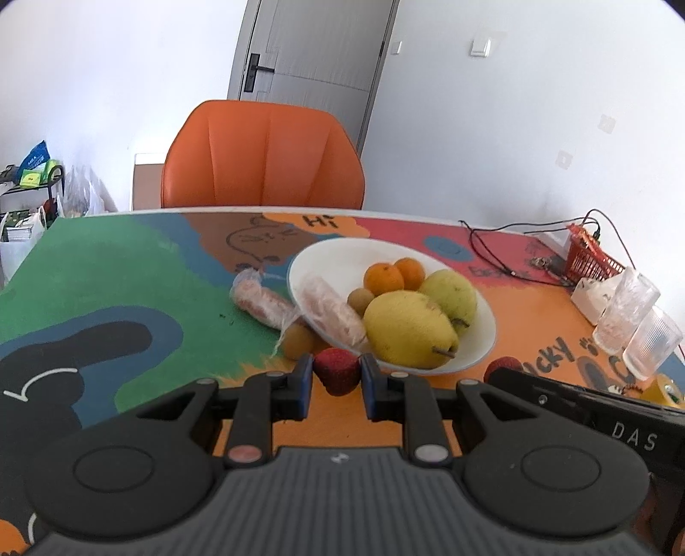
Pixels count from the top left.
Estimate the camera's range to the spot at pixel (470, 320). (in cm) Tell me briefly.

The depth of the spot at pixel (470, 320) is 26.2 cm.

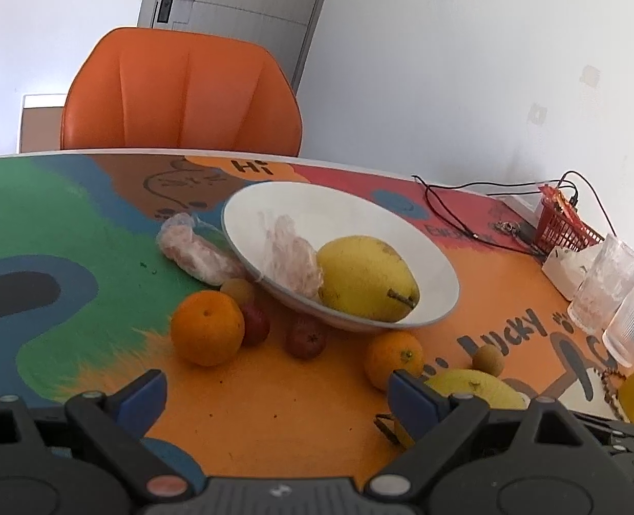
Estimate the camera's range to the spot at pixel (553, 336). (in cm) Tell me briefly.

The depth of the spot at pixel (553, 336) is 38.0 cm.

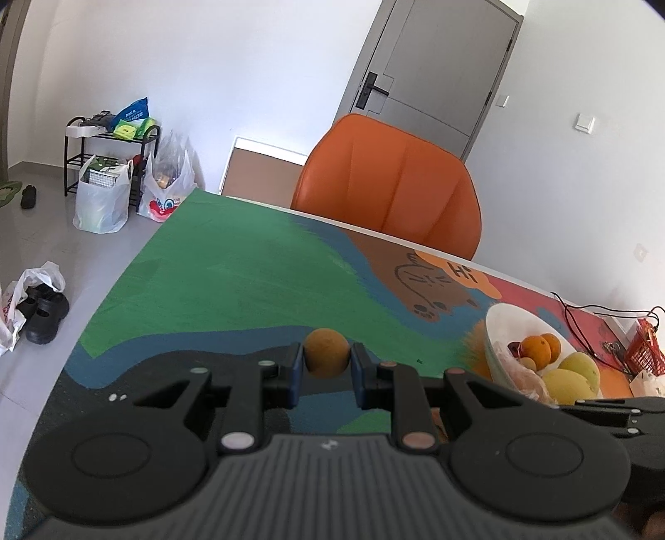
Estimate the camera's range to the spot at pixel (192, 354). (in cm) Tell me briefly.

The depth of the spot at pixel (192, 354) is 18.8 cm.

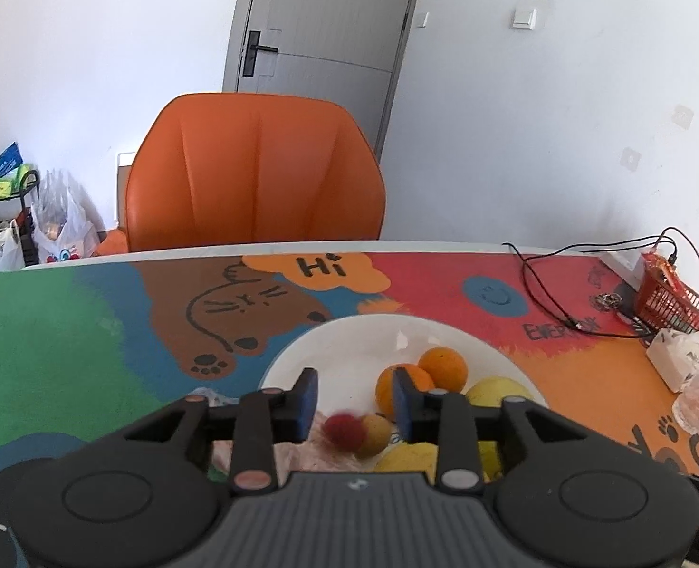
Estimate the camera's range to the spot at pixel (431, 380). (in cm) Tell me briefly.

The depth of the spot at pixel (431, 380) is 22.9 cm.

